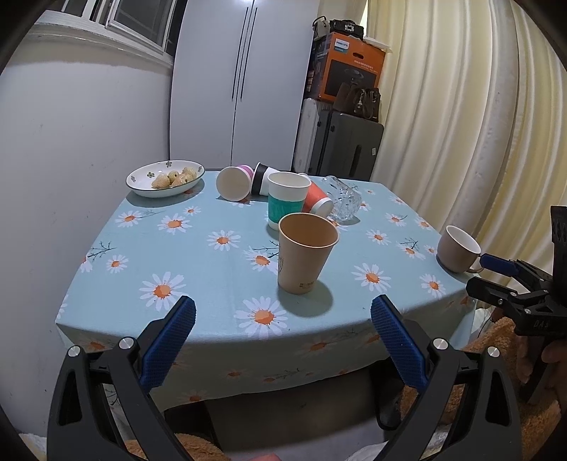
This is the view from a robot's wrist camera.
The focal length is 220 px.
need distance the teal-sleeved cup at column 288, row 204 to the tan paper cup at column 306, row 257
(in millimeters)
145 millimeters

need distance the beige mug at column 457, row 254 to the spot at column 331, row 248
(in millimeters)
311 millimeters

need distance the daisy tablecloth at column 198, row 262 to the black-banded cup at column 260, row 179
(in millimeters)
242 millimeters

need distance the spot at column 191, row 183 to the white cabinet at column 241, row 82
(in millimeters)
1321 millimeters

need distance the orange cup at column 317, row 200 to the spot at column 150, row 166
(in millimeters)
475 millimeters

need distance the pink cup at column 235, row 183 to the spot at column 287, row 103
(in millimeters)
1374 millimeters

